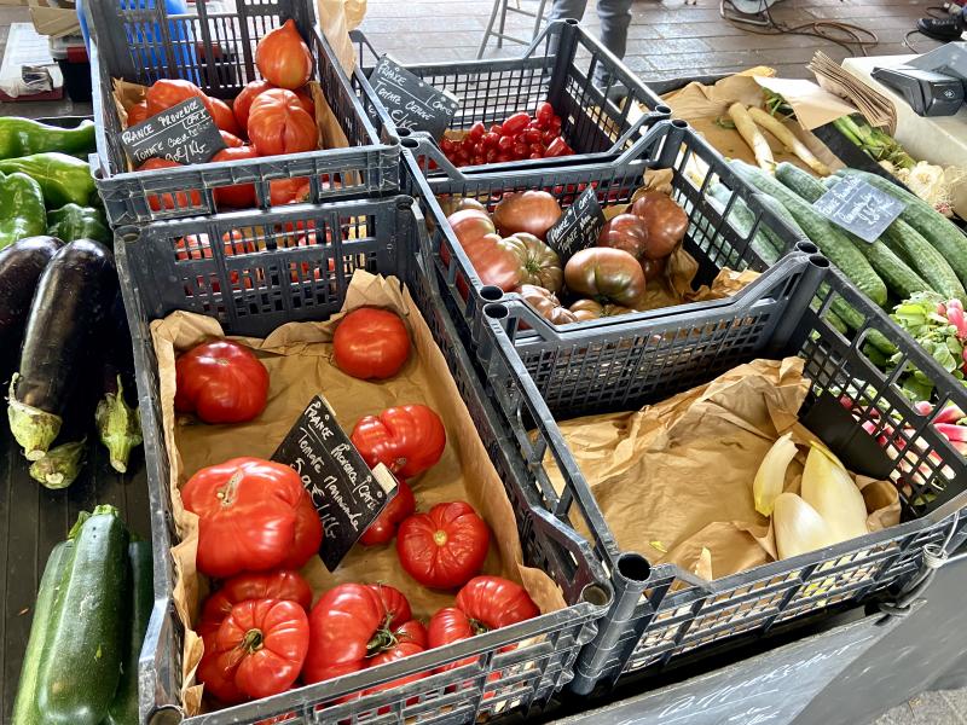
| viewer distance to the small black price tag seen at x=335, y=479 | 96 cm. |
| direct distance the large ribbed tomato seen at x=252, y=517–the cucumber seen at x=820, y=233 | 90 cm. |
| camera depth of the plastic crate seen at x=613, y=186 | 128 cm. |
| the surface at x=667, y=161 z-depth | 127 cm. |
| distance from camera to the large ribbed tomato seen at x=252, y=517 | 90 cm. |
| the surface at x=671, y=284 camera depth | 126 cm. |
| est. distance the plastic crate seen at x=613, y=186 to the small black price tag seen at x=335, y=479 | 54 cm. |
